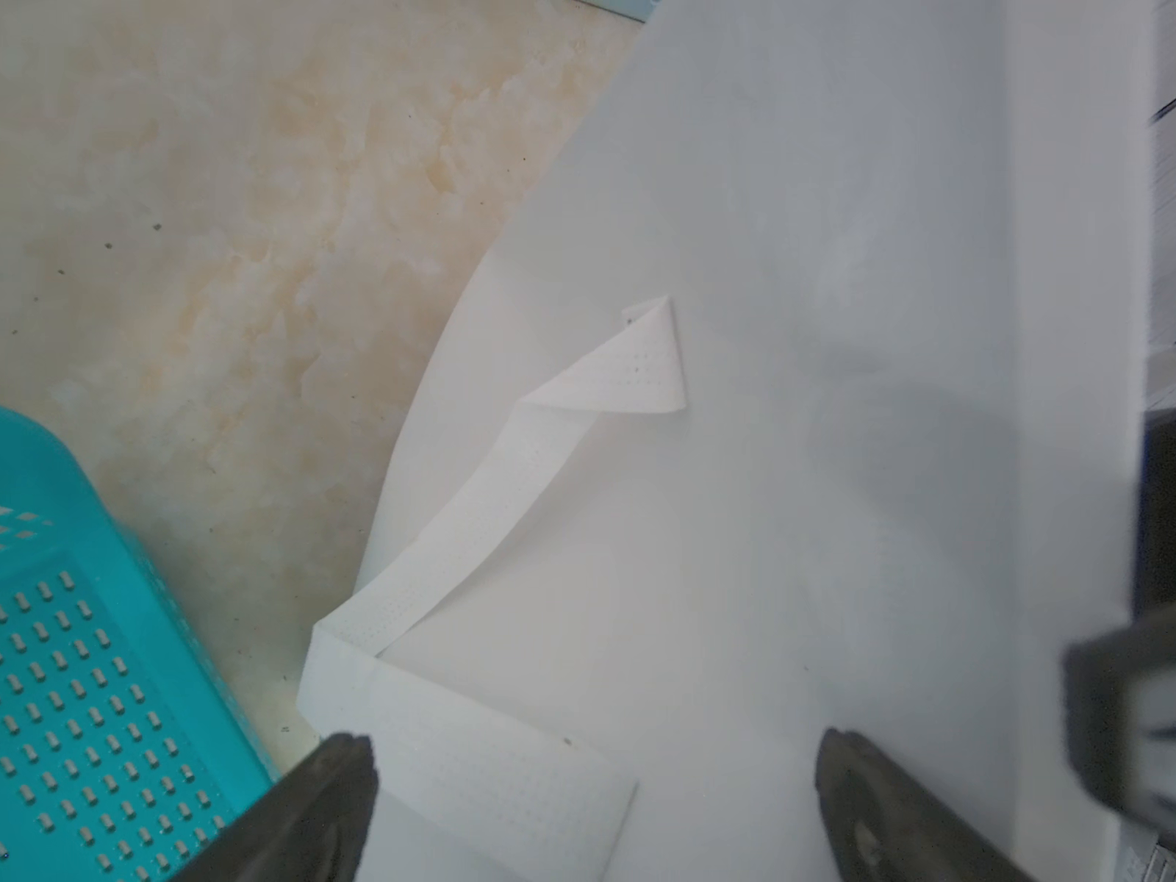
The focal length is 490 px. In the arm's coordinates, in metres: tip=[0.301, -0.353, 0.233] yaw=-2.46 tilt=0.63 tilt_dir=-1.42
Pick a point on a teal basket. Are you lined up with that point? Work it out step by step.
Teal basket: pixel (59, 751)
Where the gripper would land if lowered straight down: (451, 573)
Gap right in the image ~ -0.179 m
Gap up in the image ~ -0.067 m
Image right, in the arm's axes = (cos(yaw), sin(yaw)) = (cos(-2.46), sin(-2.46)) = (-0.777, -0.630)
Image up, in the arm's axes = (-sin(yaw), cos(yaw)) = (0.630, -0.777)
Move = gap right * image right + gap up * image up = -0.179 * (-0.777, -0.630) + (-0.067) * (0.630, -0.777) = (0.097, 0.165) m
New position = tip + move = (0.301, -0.353) + (0.097, 0.165) = (0.398, -0.188) m
Length of the move = sqrt(0.097**2 + 0.165**2) = 0.191 m
Lined up (within 0.02 m)? 0.191 >= 0.02, so no
